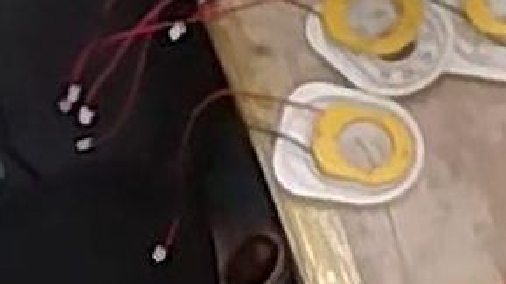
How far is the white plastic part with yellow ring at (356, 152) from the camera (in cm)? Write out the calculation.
Edges: (271, 148), (424, 148)
True size: about 6.1 cm
Size in the image = 424 - 271 = 153 px
Focal length: about 1290 px
Depth = focal length * true size / size in the image = 1290 * 6.1 / 153 = 51.4 cm
